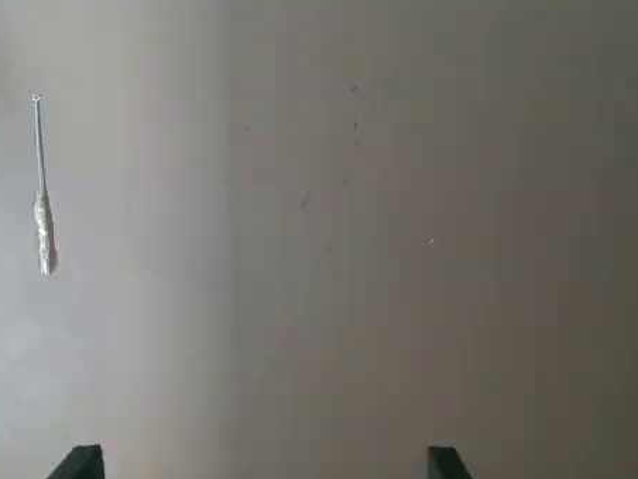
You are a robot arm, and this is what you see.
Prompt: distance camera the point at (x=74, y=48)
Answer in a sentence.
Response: The camera sees the point at (x=74, y=48) at a depth of 58.0 centimeters.

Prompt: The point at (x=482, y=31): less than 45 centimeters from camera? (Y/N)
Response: N

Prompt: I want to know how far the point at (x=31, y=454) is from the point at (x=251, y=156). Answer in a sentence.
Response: As the crow flies, the point at (x=31, y=454) to the point at (x=251, y=156) is 44.0 centimeters.

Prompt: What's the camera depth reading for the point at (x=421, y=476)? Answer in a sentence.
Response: The camera's distance to the point at (x=421, y=476) comes out to 62.9 centimeters.

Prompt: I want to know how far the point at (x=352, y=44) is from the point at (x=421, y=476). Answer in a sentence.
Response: The 3D distance between the point at (x=352, y=44) and the point at (x=421, y=476) comes to 49.0 centimeters.

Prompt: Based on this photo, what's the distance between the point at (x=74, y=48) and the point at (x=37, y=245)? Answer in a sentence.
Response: The Euclidean distance from the point at (x=74, y=48) to the point at (x=37, y=245) measures 21.8 centimeters.

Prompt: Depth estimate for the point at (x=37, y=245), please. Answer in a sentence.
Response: Measured from the camera, the point at (x=37, y=245) is 60.1 centimeters away.

